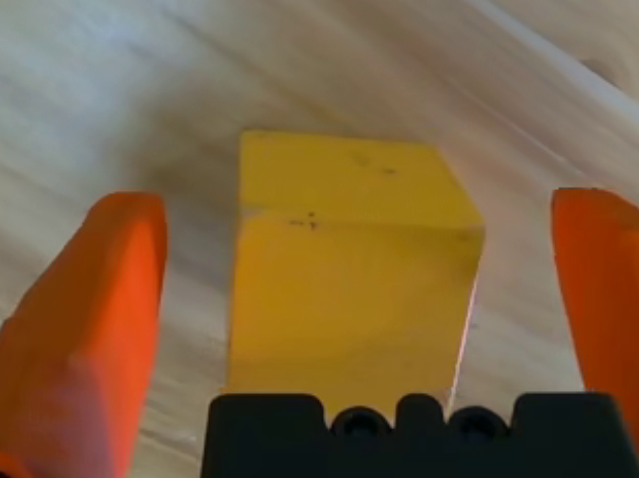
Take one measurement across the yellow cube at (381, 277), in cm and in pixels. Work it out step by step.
Physical size ≈ 3.8 cm
Endpoints: (233, 268), (474, 284)
Size in the image = sqrt((474 - 233)^2 + (284 - 268)^2) = 242 px
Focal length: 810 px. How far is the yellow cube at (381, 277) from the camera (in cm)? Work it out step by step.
Distance from the camera = focal length * physical size / size in the image = 810 * 3.8 / 242 = 12.7 cm
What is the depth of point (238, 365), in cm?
12.9
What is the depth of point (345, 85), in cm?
16.0
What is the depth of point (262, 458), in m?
0.076
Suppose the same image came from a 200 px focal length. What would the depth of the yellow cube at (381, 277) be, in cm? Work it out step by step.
Distance from the camera = focal length * physical size / size in the image = 200 * 3.8 / 242 = 3.1 cm
